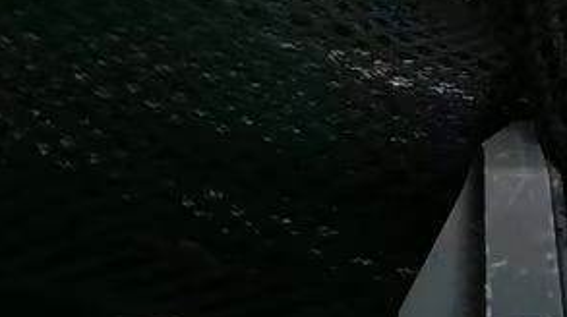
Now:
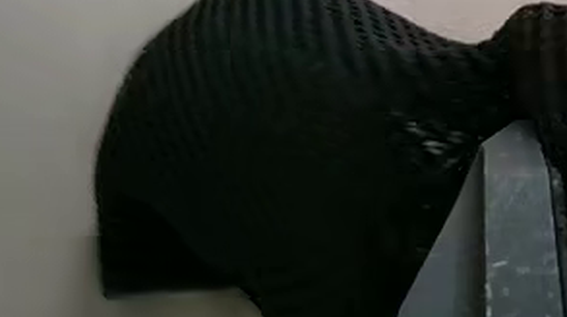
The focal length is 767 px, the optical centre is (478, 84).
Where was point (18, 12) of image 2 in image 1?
out of view
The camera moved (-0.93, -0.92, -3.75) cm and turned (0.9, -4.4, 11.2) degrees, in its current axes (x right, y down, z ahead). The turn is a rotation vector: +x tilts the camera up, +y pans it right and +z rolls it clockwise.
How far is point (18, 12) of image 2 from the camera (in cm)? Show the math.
In image 1: out of view, so can't triangulate
Depth by eye ≈ 18.1 cm
